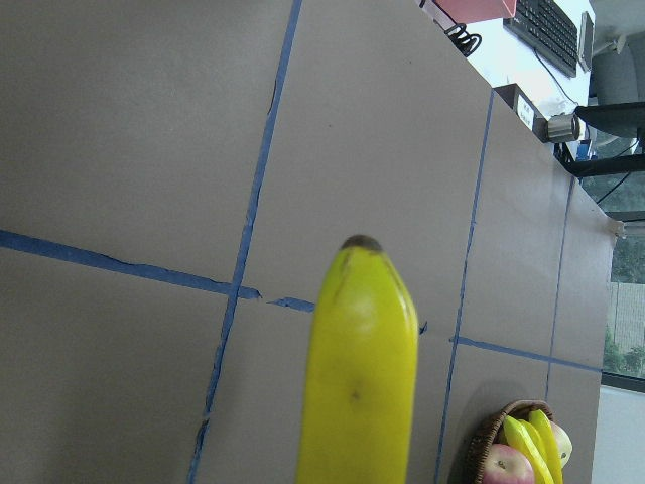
Query: Is the distance from the camera to pixel [602, 334] smaller than the distance from the camera to pixel [517, 365]? Return a boolean.
Result: False
Query: In terms of distance to the camera, which is greater: pixel [360, 30] or pixel [396, 354]?
Result: Pixel [360, 30].
Query: Nearer to camera: pixel [285, 373], or pixel [101, 235]?
Result: Pixel [101, 235].
Query: How far does the camera sit from pixel [343, 102]?
Result: 49.5 centimeters.
